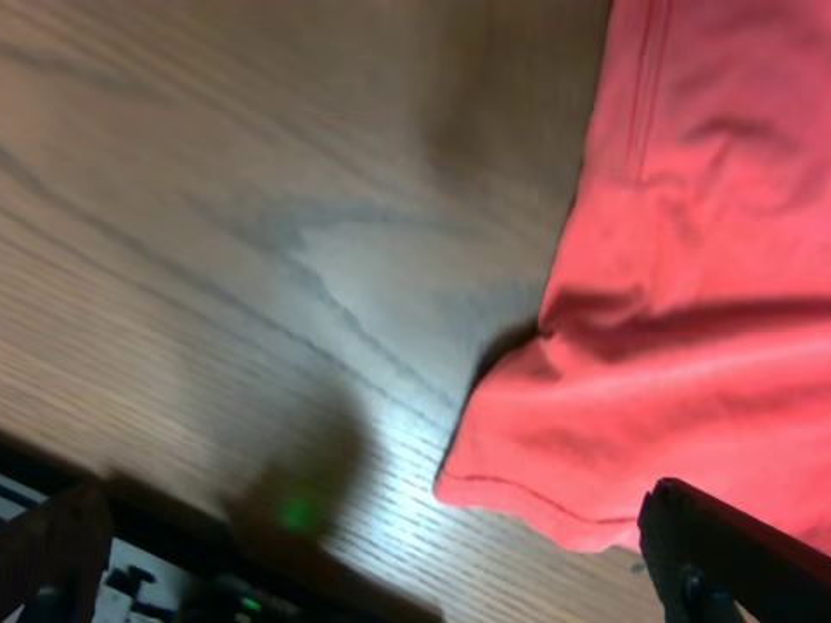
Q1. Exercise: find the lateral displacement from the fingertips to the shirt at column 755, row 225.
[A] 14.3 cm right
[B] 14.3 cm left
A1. [A] 14.3 cm right

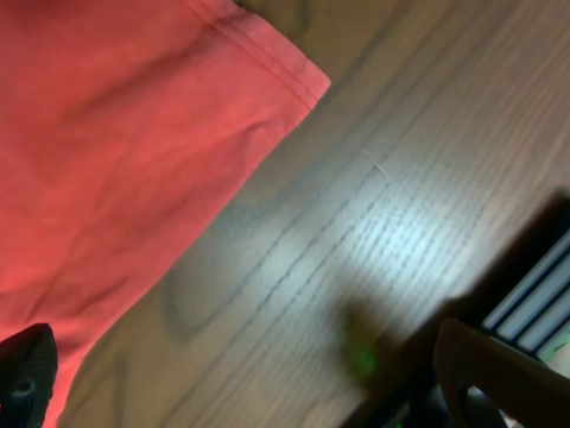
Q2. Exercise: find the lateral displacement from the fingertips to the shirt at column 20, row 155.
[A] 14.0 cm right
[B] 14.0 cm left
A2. [B] 14.0 cm left

